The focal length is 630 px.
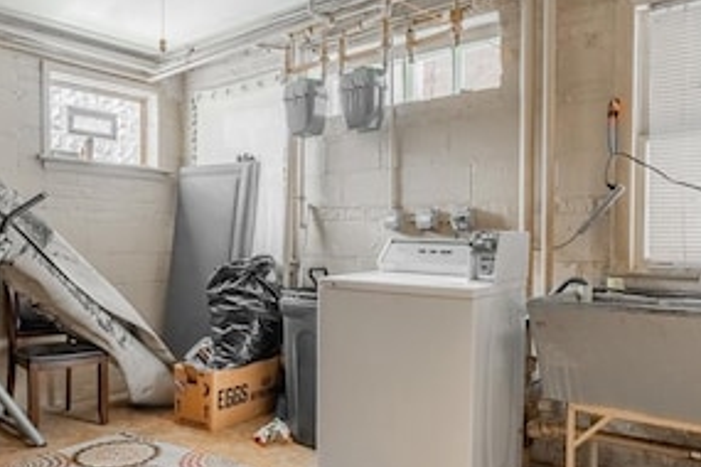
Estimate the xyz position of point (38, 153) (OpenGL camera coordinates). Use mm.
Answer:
(-2142, 537, -4035)

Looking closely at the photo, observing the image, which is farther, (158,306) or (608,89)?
(158,306)

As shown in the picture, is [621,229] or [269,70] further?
[269,70]

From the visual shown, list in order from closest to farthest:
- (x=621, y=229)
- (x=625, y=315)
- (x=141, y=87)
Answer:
(x=625, y=315), (x=621, y=229), (x=141, y=87)

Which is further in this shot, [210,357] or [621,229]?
[210,357]

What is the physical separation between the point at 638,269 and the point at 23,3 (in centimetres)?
369

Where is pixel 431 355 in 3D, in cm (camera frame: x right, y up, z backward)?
(31, -50, -260)

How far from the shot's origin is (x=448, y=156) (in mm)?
3651

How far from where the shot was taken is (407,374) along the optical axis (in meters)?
2.65

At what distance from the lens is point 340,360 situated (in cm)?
283

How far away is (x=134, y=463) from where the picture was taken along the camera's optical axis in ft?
9.94

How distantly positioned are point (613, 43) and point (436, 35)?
0.94 m

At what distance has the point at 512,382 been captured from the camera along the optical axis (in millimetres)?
2937

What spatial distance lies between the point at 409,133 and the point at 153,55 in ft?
7.06

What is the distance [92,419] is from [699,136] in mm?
3666

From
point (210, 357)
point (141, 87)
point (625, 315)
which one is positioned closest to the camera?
point (625, 315)

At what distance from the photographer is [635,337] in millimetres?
2462

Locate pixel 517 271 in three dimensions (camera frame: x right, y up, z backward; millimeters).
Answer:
(729, -183, -2958)

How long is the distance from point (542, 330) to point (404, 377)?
1.92 feet

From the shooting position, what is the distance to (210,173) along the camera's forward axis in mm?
4690

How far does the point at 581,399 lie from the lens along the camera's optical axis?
2.63 metres

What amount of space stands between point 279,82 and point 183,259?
1519mm

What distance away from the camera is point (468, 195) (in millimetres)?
3573
